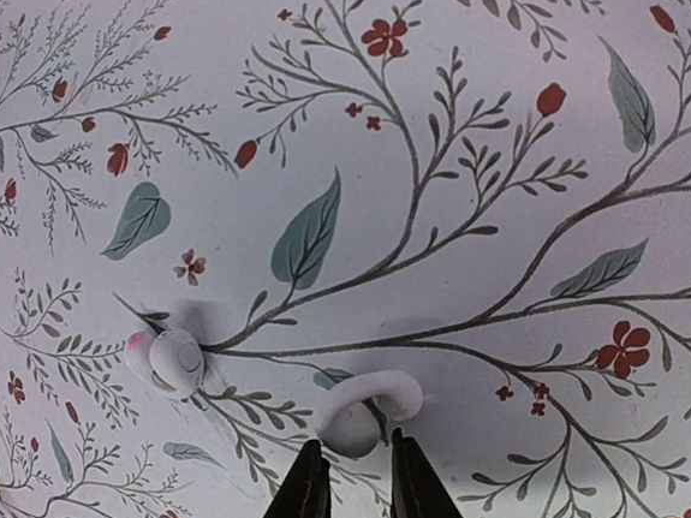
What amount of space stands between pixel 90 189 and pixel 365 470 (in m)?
0.132

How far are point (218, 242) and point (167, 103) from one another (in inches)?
1.97

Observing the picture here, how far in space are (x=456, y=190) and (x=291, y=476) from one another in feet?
0.250

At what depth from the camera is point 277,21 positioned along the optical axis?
108 mm

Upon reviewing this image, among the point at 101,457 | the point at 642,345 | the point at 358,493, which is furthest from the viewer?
the point at 101,457

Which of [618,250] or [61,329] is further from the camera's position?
[61,329]

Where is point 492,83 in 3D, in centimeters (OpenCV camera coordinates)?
(3.8, -4.5, 9.5)

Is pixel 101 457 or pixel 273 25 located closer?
pixel 273 25

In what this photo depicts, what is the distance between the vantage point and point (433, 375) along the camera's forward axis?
10.1cm

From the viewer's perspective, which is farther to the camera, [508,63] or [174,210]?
[174,210]

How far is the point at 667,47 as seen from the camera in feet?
0.264

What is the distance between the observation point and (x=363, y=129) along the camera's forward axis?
10.3cm

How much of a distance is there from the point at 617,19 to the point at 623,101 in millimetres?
26

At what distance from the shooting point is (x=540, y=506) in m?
0.095

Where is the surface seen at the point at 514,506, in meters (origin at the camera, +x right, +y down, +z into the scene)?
(0.048, 0.072, 0.096)

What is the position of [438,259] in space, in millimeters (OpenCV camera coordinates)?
(23, 0, 100)

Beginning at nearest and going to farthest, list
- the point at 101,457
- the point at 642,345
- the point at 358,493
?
the point at 642,345 → the point at 358,493 → the point at 101,457

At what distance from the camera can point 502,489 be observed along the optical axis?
97mm

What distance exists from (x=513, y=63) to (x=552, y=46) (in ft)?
0.042

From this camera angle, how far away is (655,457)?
0.281ft

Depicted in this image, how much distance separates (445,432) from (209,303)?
76mm

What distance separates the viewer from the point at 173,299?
12.0 cm

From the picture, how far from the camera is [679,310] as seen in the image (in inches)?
3.31
